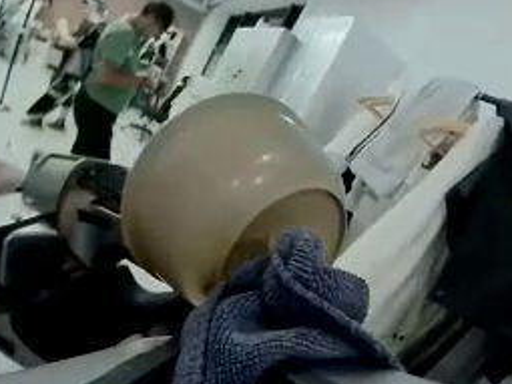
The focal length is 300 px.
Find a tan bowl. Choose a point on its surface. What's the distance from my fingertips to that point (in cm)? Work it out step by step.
Where the fingertips would meet: pixel (193, 333), depth ≈ 10.7 cm
Tan bowl: pixel (231, 173), depth ≈ 11.5 cm
Ahead = object depth - fingertip depth = 11.5 - 10.7 = 0.8 cm
Right of the fingertips ≈ 1.4 cm
Down from the fingertips ≈ -5.9 cm
Total distance = √(ahead² + right² + down²) = √(0.8² + 1.4² + (-5.9)²) = 6.1 cm
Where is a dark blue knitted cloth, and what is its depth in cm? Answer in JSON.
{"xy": [286, 308], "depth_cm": 8.9}
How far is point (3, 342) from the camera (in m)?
0.128
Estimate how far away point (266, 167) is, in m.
0.116
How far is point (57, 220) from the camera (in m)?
0.155
